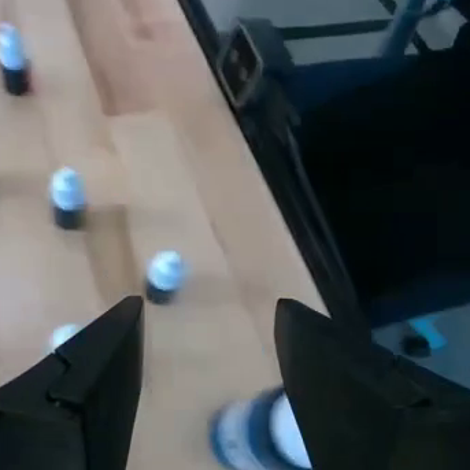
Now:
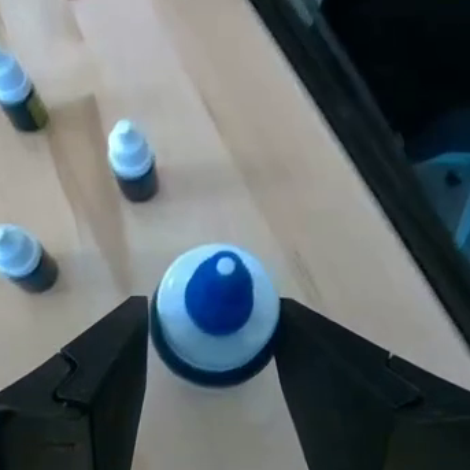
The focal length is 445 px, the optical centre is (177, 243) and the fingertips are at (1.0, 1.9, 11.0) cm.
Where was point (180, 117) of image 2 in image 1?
[193, 235]
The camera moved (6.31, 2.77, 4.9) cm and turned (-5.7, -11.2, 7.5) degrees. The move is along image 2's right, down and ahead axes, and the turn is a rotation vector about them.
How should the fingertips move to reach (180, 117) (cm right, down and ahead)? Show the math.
In image 1: (193, 235)
Lens distortion: small
With the camera's turn undone = (193, 235) rotated by (5.7, 11.2, -7.5) degrees = (278, 182)
Parallax in x = 278 - 180 = 98 px
Pixels from centre = 278 - 177 = 101 px
Depth = (focal length * move right - pixels from centre * move ahead) / parallax = (445 * 6.31 - 101 * 4.9) / 98 = (2807.95 - 494.9) / 98 = 2313.05 / 98 = 23.6 cm
Right of the camera = (x - centre x) * depth / focal length = (180 - 177) * 23.6 / 445 = 0.2 cm
Down from the camera = (y - centre y) * depth / focal length = (117 - 243) * 23.6 / 445 = -6.7 cm
From the fingertips = (right, down, depth) - fingertips = (0.2, -6.7, 23.6) - (1.0, 1.9, 11.0) = (-0.8, -8.6, 12.6) cm
Would the fingertips close on that exact spot? no
